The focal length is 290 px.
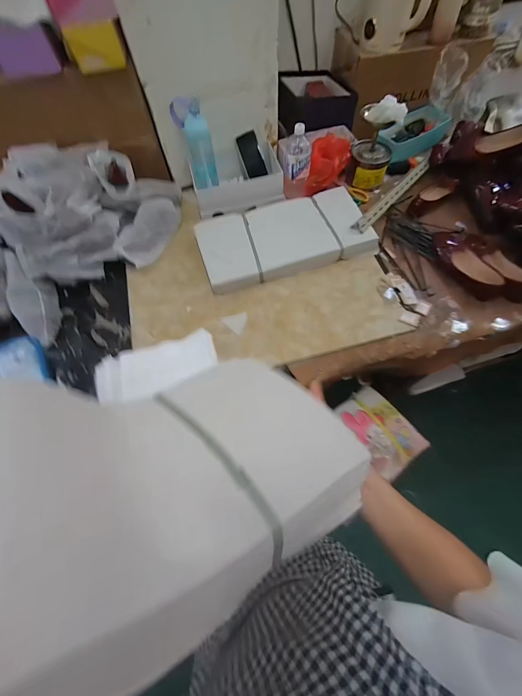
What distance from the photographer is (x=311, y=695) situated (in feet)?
0.675

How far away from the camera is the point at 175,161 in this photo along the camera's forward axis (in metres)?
0.988

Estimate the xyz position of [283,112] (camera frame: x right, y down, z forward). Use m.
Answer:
(0.088, -0.905, 1.114)

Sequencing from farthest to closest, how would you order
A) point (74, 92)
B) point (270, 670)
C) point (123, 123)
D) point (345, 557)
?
point (123, 123), point (74, 92), point (345, 557), point (270, 670)

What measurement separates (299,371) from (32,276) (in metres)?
0.849

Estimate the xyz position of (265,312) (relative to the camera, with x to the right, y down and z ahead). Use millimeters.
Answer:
(14, -106, 872)

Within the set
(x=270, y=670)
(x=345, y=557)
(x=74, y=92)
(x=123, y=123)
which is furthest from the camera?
(x=123, y=123)

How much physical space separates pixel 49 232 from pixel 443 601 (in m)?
1.147

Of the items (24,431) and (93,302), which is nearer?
(24,431)

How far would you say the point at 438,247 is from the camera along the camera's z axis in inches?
37.15

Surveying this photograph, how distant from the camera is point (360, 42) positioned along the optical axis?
998mm

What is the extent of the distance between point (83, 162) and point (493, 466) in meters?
2.345

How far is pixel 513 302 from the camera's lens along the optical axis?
87.1 cm

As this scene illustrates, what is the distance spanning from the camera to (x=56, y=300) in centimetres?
93.2

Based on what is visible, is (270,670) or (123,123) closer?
(270,670)

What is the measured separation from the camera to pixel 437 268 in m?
0.933

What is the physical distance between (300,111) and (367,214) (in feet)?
1.768

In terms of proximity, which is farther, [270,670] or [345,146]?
[345,146]

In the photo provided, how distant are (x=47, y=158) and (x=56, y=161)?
0.99 inches

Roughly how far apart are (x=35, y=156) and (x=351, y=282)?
994 millimetres

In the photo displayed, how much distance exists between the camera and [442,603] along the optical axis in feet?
1.003

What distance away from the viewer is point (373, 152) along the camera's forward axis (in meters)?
1.023

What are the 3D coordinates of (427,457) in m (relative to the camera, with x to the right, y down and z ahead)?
(1.012, 0.668, 1.760)
